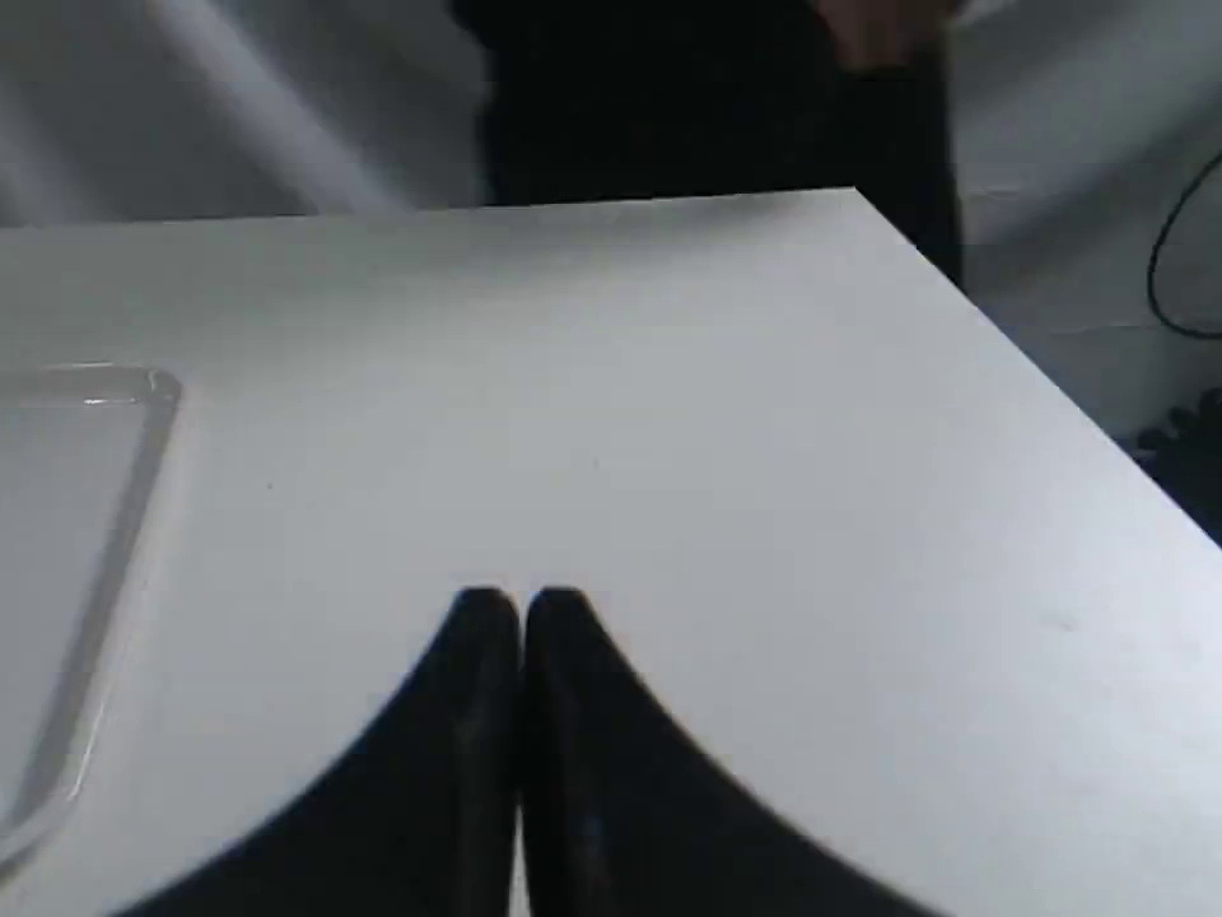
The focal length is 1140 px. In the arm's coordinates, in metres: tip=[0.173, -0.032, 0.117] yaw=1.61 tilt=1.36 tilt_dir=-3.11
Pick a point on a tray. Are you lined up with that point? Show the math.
Tray: pixel (126, 534)
Going straight down, the gripper lands: below the image
Offset right in the image ~ -0.130 m
Offset up in the image ~ 0.233 m
Image right, in the arm's axes = (cos(yaw), sin(yaw)) = (cos(1.61), sin(1.61)) = (-0.039, 0.999)
Image up, in the arm's axes = (-sin(yaw), cos(yaw)) = (-0.999, -0.039)
Move = offset right * image right + offset up * image up = -0.130 * (-0.039, 0.999) + 0.233 * (-0.999, -0.039) = (-0.228, -0.139) m
Target = tip + move = (0.173, -0.032) + (-0.228, -0.139) = (-0.055, -0.171) m
Distance to move = sqrt((-0.228)**2 + (-0.139)**2) = 0.267 m
Lined up (within 0.02 m)? 0.267 >= 0.02, so no
